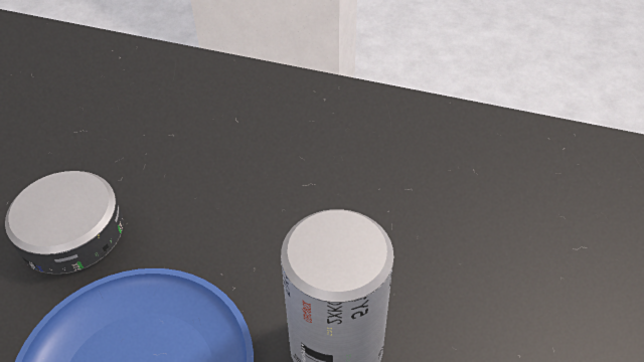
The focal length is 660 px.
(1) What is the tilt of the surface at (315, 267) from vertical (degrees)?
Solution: about 90 degrees
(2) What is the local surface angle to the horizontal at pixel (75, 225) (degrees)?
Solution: about 0 degrees
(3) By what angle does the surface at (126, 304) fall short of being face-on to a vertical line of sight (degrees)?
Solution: about 20 degrees
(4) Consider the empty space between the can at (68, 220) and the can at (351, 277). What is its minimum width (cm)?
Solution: about 16.6 cm
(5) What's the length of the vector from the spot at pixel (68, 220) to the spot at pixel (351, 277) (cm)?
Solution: about 25.7 cm
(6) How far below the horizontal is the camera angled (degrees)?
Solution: about 48 degrees
